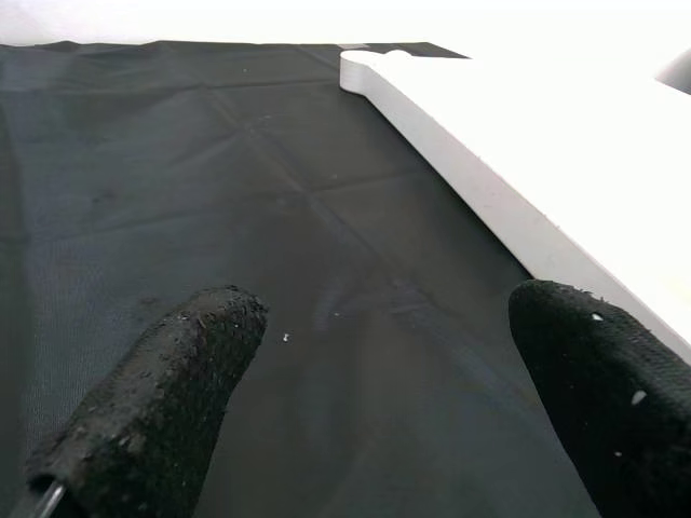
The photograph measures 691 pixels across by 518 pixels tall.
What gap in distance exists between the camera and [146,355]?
67 mm

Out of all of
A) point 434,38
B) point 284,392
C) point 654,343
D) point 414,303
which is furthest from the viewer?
point 434,38

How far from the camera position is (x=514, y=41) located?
2.783 feet

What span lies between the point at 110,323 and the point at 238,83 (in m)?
0.36

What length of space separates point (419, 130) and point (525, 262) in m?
0.18

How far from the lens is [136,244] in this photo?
259 millimetres

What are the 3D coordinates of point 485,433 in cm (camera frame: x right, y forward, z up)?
(6.1, 19.6, -7.8)

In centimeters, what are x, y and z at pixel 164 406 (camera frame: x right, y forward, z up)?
(-2.6, 6.1, -2.1)

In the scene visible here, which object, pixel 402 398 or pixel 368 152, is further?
pixel 368 152

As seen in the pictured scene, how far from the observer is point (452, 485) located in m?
0.17

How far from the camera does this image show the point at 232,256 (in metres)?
0.26

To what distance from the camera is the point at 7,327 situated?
7.90 inches

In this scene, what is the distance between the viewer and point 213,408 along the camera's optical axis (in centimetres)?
7.6

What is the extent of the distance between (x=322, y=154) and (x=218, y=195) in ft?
0.37

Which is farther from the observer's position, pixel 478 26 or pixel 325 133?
pixel 478 26

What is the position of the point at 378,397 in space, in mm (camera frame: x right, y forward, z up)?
(14, 202, -64)

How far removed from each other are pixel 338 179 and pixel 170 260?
0.16 metres

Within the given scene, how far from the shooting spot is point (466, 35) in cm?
80.1

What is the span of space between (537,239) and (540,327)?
0.21m

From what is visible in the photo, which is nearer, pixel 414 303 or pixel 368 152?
pixel 414 303

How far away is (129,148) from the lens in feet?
1.13

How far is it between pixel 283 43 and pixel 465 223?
0.48 meters

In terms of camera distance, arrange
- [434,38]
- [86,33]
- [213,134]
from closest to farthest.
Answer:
[213,134] → [86,33] → [434,38]
